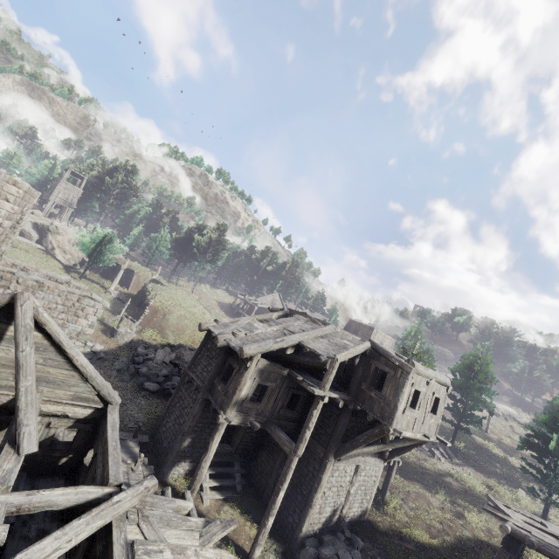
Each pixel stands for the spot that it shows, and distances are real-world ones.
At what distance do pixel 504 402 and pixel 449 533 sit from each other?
233ft

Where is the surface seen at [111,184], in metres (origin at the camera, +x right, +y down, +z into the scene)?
(-31.17, -17.57, 51.81)

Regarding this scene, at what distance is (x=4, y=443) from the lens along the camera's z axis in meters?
7.61

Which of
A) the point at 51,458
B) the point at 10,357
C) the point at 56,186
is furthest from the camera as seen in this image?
the point at 56,186

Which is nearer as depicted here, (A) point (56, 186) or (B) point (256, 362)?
(B) point (256, 362)

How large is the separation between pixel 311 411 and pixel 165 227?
5623 centimetres

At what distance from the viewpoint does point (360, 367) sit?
14.0 m

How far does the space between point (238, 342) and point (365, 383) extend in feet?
21.6

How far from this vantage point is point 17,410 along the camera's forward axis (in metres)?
7.60

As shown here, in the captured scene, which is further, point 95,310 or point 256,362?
point 95,310

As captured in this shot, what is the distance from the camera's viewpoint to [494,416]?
5462 centimetres

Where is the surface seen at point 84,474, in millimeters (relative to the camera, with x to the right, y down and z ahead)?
(-7061, 7061, 10109)

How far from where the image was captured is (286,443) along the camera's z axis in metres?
12.7

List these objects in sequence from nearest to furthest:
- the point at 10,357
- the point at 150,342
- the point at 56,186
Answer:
the point at 10,357
the point at 150,342
the point at 56,186

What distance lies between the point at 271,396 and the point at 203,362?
14.9 ft

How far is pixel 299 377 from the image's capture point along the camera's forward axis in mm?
13531

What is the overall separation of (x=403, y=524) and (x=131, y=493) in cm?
1665

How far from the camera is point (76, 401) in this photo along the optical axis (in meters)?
10.4

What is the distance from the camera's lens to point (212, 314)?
43.4m

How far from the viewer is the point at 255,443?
16.8 m

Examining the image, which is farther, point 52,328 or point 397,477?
point 397,477

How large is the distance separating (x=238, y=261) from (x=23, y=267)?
183 feet

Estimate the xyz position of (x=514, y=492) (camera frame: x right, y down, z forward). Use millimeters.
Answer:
(19574, 17751, 23328)
